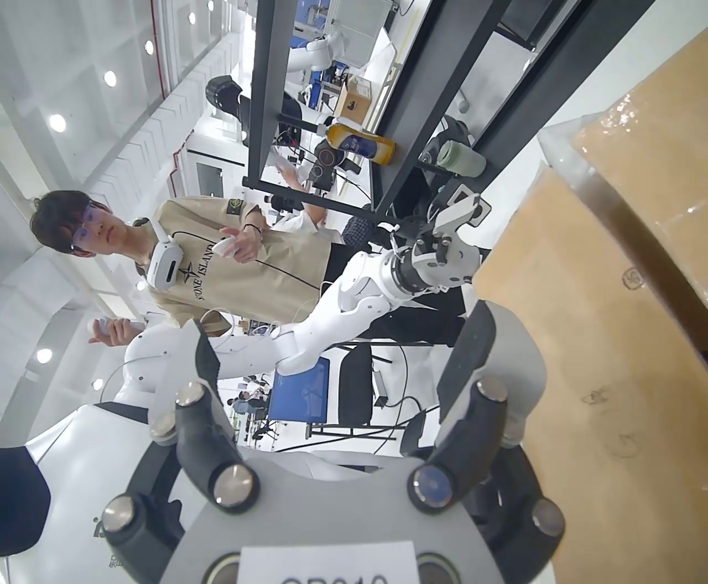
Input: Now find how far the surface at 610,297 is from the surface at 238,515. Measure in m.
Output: 0.19 metres
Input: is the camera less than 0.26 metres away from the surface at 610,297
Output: yes
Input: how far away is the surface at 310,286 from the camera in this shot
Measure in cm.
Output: 84 centimetres
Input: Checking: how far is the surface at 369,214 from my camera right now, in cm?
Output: 69 centimetres
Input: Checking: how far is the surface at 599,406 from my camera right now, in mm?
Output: 134 millimetres
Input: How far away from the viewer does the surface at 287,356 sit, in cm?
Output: 55 centimetres
